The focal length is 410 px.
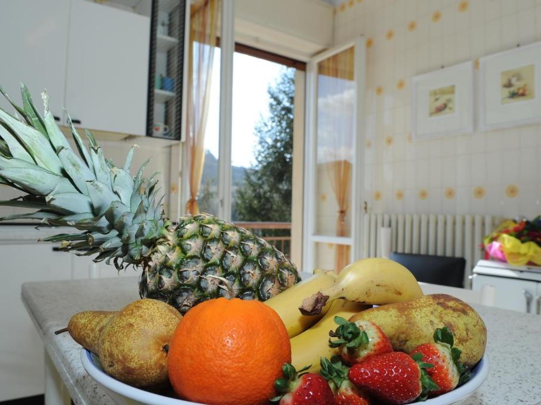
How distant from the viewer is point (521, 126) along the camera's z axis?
9.92 feet

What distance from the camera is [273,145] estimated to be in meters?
6.03

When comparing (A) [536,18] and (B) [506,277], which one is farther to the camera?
(A) [536,18]

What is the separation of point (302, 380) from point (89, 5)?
323 centimetres

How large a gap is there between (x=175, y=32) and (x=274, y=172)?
3012mm

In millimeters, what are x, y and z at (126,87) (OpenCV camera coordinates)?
(-1046, -837, 3002)

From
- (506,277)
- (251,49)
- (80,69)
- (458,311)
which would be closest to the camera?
(458,311)

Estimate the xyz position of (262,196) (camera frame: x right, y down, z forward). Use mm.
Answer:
(-123, -84, 6106)

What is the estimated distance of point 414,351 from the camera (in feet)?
1.24

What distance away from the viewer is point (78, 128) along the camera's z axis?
9.51ft

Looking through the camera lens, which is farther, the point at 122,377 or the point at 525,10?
the point at 525,10

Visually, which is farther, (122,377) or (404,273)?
(404,273)

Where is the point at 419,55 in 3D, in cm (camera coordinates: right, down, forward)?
(135, -135, 376)

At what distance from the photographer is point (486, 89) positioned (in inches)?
127

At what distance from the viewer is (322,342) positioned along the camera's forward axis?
1.47 feet

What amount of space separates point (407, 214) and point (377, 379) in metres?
3.49

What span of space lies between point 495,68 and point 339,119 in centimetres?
158

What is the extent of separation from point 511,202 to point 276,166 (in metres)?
3.49

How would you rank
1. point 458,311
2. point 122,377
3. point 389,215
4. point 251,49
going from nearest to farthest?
1. point 122,377
2. point 458,311
3. point 389,215
4. point 251,49

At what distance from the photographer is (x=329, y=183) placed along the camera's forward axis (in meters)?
4.52

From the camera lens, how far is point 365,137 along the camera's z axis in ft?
13.8

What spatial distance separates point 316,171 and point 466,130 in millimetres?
1725

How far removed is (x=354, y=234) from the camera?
4024 millimetres
